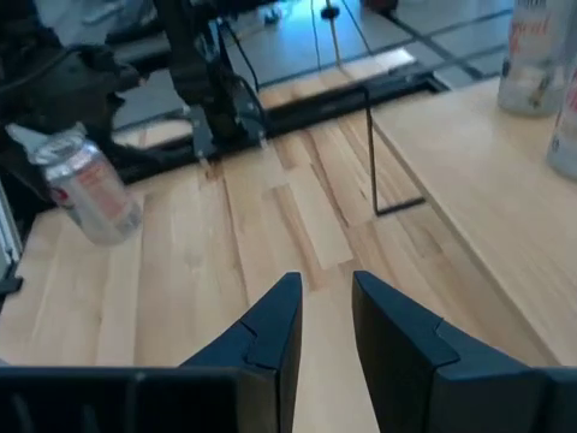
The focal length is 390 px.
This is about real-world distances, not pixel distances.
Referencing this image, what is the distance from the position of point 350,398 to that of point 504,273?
0.616ft

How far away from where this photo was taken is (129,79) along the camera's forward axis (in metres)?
0.383

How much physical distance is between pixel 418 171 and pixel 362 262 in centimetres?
16.0

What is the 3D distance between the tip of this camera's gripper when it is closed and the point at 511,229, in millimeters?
218

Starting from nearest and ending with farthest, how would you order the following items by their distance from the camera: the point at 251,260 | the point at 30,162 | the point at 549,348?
the point at 549,348
the point at 30,162
the point at 251,260

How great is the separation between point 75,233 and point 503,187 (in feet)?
1.962

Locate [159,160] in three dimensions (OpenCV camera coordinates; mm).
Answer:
(-221, -95, 672)

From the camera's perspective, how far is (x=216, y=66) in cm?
59.6

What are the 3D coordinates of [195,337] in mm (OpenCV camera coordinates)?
(-104, 135, 437)

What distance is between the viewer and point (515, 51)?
1.066ft

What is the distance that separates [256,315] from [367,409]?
0.319m

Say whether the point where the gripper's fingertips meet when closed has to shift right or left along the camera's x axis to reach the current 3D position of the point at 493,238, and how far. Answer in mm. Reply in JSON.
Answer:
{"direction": "right", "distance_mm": 131}

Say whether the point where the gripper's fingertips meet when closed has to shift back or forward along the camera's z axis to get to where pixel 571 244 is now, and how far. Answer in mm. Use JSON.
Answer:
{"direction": "forward", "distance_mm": 144}

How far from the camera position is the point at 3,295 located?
1.802ft

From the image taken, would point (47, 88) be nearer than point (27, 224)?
Yes

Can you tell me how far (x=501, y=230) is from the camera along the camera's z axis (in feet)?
0.895

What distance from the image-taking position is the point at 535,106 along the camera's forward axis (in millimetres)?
342

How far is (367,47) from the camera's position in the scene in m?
2.857

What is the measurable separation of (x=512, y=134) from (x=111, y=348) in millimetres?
474

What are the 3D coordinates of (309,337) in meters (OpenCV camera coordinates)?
(0.022, 0.127, 0.409)

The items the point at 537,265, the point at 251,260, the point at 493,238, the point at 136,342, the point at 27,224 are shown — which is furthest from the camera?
the point at 27,224

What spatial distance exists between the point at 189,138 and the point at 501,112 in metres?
0.520

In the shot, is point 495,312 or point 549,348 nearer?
point 549,348

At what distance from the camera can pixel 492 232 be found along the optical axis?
27.4 centimetres

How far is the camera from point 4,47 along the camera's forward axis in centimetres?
31.0

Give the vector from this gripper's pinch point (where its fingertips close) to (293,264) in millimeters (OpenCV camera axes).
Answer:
(-5, 39, 373)

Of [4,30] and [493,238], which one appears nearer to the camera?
[493,238]
